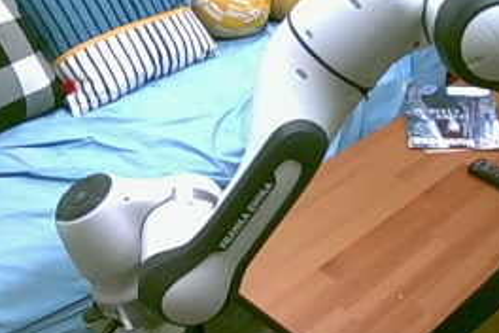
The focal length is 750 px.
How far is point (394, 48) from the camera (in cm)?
71.7
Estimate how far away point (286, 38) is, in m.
0.721
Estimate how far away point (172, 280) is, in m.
0.728
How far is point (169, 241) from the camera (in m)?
0.753
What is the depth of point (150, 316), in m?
0.859
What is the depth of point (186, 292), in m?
0.732
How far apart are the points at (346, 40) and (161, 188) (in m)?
0.267
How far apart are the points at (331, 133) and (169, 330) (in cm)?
36.1
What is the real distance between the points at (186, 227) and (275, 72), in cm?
18.3
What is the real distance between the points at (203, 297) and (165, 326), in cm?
20.3
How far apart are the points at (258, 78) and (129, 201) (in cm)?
19.2
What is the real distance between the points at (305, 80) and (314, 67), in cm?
1.5
